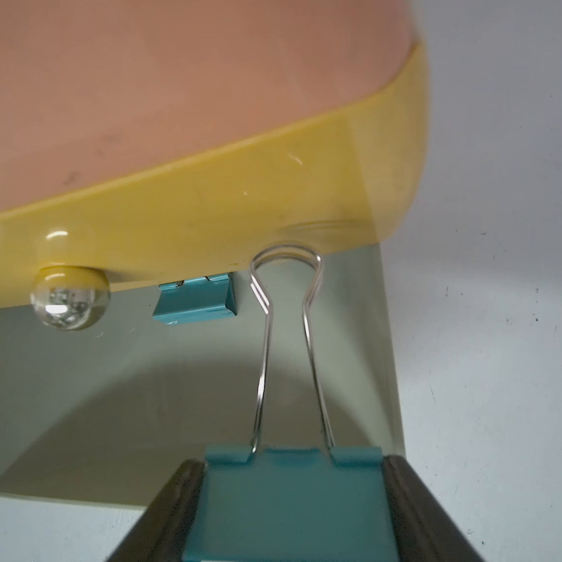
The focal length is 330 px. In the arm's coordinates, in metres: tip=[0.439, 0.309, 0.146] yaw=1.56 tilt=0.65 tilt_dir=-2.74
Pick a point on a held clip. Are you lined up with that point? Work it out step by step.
Held clip: pixel (292, 503)
Where the gripper would land, going straight down: (276, 467)
Gap right in the picture ≈ 0.008 m
Gap up in the picture ≈ 0.001 m
Picture right, in the arm's axes = (cos(yaw), sin(yaw)) = (cos(1.56), sin(1.56)) = (0.011, 1.000)
Picture up, in the arm's axes = (-sin(yaw), cos(yaw)) = (-1.000, 0.011)
Move = gap right × picture right + gap up × picture up = 0.008 × (0.011, 1.000) + 0.001 × (-1.000, 0.011) = (-0.001, 0.008) m
New position = tip + move = (0.439, 0.309) + (-0.001, 0.008) = (0.438, 0.317) m
Length of the move = √((-0.001)² + 0.008²) = 0.008 m
Lined up (within 0.02 m)? 0.008 < 0.02, so yes
